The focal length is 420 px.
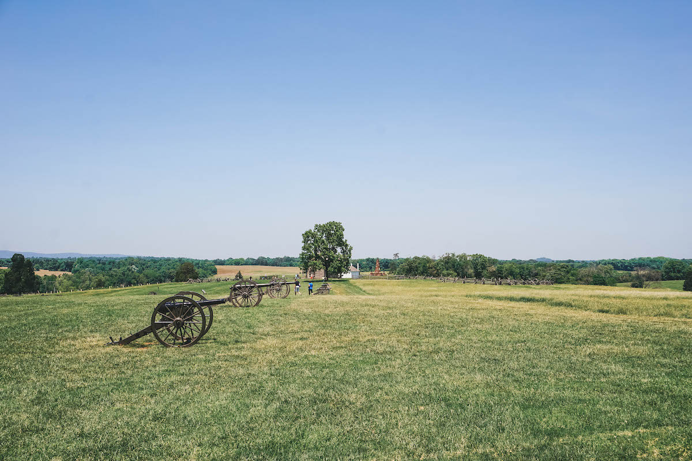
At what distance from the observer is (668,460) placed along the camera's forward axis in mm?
6676

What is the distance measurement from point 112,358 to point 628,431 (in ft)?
44.9

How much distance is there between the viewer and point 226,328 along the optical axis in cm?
1867

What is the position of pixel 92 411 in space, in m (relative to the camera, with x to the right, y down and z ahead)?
(-5.23, 3.74, 8.74)

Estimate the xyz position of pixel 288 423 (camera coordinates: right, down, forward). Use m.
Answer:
(-1.12, 3.76, 8.27)

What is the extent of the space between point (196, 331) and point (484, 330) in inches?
494

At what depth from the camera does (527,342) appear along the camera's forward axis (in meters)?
16.4

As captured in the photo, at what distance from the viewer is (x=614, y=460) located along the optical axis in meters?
6.80

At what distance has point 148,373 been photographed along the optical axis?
456 inches

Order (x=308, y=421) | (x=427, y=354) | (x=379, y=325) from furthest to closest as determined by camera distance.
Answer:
(x=379, y=325)
(x=427, y=354)
(x=308, y=421)

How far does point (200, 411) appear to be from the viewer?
8797 millimetres

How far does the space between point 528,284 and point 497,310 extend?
47850 millimetres

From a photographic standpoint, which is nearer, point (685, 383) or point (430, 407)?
point (430, 407)

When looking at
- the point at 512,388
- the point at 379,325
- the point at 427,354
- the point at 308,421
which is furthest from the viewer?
the point at 379,325

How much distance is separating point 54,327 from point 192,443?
50.8ft

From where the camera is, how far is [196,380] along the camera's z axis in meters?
10.9

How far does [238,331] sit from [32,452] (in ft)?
36.3

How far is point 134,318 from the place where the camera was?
21562mm

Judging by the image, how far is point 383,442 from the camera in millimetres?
7516

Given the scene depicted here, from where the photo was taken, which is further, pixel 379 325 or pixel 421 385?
pixel 379 325

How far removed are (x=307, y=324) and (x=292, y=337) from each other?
3.49 metres

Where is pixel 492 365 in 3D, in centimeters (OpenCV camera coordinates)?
(437, 404, 1266)
